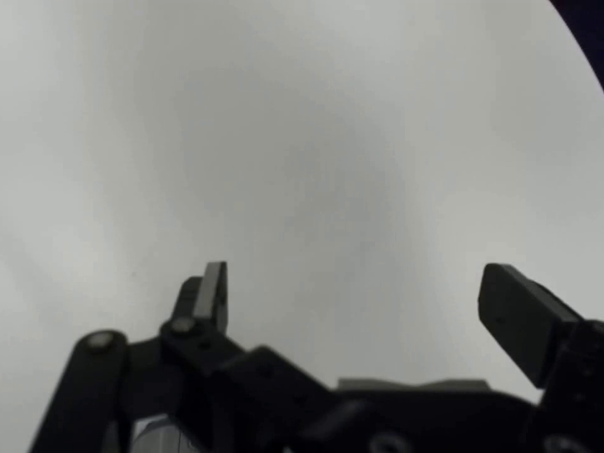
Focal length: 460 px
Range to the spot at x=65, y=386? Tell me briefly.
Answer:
9.0 cm from the camera.
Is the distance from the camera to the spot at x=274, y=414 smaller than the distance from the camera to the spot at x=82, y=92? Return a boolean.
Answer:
True
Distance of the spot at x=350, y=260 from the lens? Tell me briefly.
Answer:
35.8 cm, roughly.
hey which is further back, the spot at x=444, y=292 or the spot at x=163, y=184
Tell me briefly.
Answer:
The spot at x=444, y=292 sits farther back.
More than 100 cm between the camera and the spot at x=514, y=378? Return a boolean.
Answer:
False
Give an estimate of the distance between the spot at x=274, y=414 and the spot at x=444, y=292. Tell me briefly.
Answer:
Around 31.8 cm.
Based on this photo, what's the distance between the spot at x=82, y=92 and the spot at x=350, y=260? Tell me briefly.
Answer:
My estimate is 22.5 cm.
